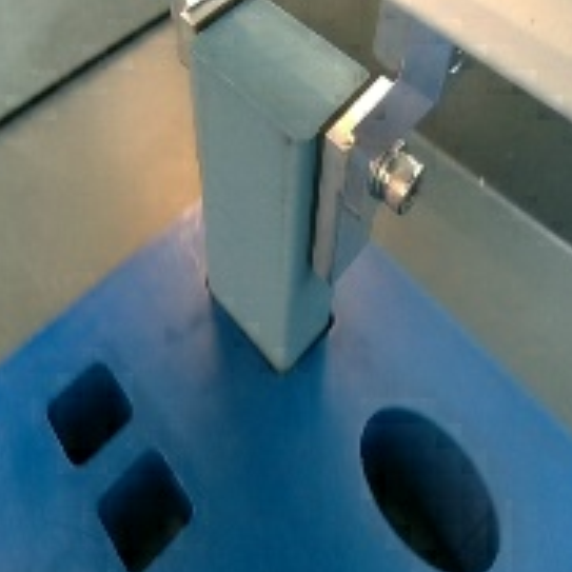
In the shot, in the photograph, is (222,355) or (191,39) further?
(222,355)

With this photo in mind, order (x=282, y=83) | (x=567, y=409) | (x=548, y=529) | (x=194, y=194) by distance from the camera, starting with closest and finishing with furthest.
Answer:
(x=282, y=83), (x=548, y=529), (x=567, y=409), (x=194, y=194)

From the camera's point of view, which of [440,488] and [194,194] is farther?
[194,194]

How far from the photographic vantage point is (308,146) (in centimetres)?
10.4

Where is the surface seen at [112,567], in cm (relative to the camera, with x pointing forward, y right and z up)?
(13.4, -4.9, -5.9)

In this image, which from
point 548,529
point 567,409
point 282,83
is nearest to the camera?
point 282,83

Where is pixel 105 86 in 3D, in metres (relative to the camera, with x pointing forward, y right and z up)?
(0.318, -0.119, 0.099)

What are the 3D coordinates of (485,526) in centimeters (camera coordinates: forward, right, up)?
(15.6, 6.1, -5.6)

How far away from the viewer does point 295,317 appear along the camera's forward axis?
0.471 feet

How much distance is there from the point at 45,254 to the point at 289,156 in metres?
0.190

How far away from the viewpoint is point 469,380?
0.170 m

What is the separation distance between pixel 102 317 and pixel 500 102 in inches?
8.70

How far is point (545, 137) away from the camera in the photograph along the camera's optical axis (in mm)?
262

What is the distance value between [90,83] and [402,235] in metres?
0.214

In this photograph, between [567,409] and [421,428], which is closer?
[421,428]

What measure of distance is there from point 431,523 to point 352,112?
133mm

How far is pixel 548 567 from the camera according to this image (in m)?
0.142

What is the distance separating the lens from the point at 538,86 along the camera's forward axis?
74mm

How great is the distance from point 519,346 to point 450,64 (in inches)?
6.69

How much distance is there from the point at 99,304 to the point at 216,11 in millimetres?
94

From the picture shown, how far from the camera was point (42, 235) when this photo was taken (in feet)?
0.835

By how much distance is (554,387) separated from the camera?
0.748ft

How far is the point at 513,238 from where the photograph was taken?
0.887 feet
